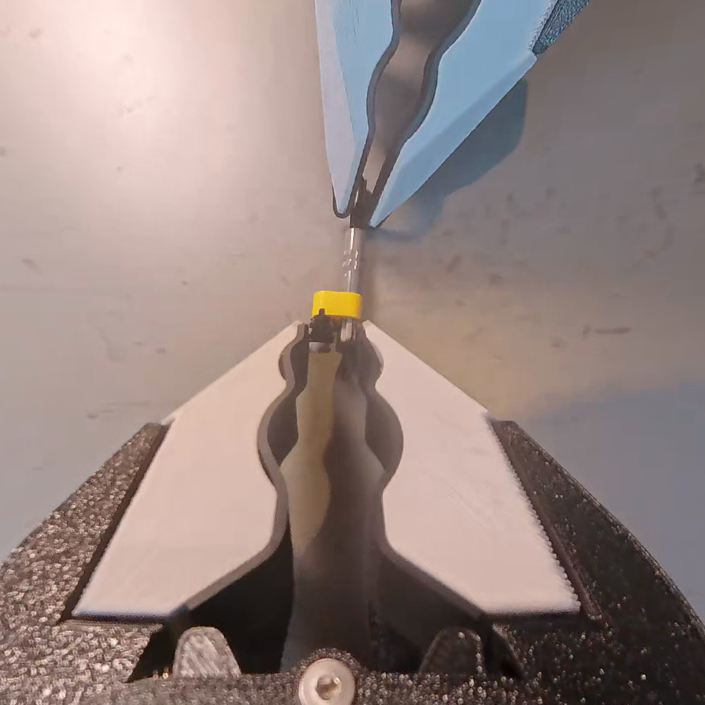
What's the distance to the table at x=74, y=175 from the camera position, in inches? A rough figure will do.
That's 7 inches.
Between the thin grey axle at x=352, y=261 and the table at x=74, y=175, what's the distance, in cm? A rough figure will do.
I'd say 11 centimetres.
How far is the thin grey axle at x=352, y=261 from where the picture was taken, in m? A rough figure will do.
0.16 metres.
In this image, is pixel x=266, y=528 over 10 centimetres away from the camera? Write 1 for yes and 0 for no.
0
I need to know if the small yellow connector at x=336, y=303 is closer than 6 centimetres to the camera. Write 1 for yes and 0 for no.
0
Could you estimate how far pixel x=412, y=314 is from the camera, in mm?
Around 162 millimetres.
